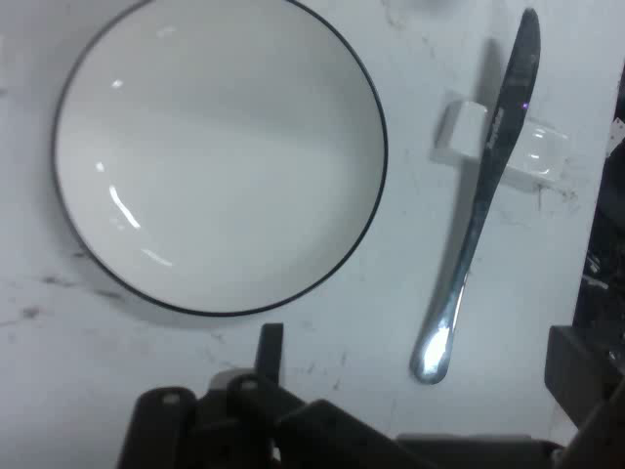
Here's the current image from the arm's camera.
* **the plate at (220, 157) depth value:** 0.35 m
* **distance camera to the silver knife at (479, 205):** 0.36 m
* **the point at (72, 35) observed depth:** 0.33 m
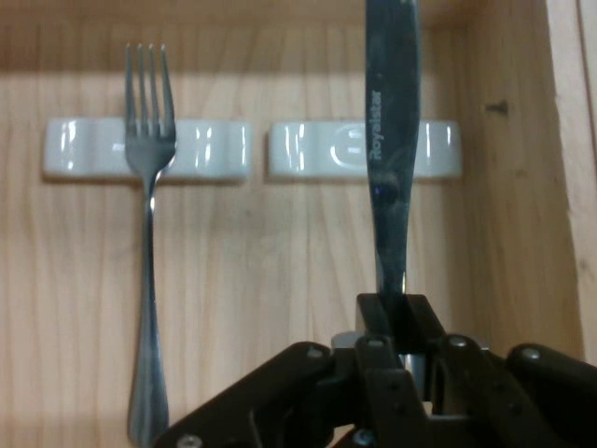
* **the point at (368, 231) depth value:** 0.31 m
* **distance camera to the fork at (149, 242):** 0.30 m
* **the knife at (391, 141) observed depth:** 0.18 m
